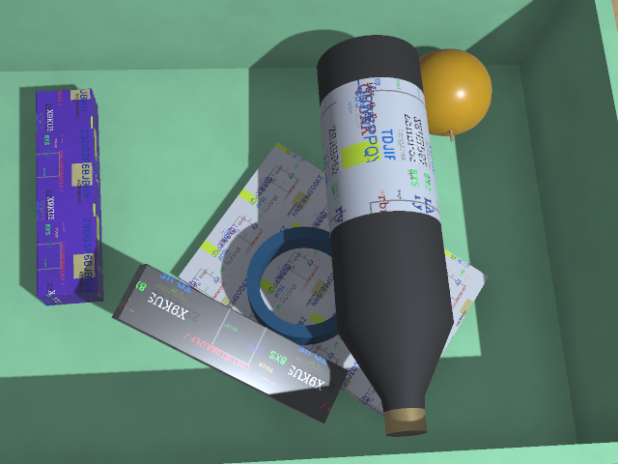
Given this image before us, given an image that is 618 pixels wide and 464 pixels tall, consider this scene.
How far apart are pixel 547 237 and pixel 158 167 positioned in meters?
0.364

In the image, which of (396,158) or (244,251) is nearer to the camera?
(396,158)

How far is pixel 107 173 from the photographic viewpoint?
745 mm

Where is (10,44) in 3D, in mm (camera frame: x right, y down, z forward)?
(-266, -166, 724)

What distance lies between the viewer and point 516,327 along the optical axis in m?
0.732

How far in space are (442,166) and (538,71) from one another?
12.5 centimetres

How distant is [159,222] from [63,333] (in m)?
0.128

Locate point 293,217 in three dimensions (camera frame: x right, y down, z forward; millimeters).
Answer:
(-14, -13, 731)

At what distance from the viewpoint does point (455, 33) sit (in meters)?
0.752

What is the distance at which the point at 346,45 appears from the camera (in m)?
0.665

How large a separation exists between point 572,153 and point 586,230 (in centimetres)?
7.0

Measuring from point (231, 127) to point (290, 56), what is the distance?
0.286ft

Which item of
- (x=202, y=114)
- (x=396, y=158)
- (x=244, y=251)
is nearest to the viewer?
(x=396, y=158)

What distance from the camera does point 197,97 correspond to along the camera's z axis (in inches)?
30.54

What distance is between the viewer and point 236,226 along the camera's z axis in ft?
2.376

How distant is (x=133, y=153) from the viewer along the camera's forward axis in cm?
75.3

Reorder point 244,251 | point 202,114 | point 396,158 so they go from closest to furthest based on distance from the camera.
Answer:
point 396,158 < point 244,251 < point 202,114

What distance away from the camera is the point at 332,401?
0.653m

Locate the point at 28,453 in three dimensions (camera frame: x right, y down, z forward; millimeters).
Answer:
(-229, 181, 665)

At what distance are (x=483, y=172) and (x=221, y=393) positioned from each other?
1.047 ft

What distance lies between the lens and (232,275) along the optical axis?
0.710 meters
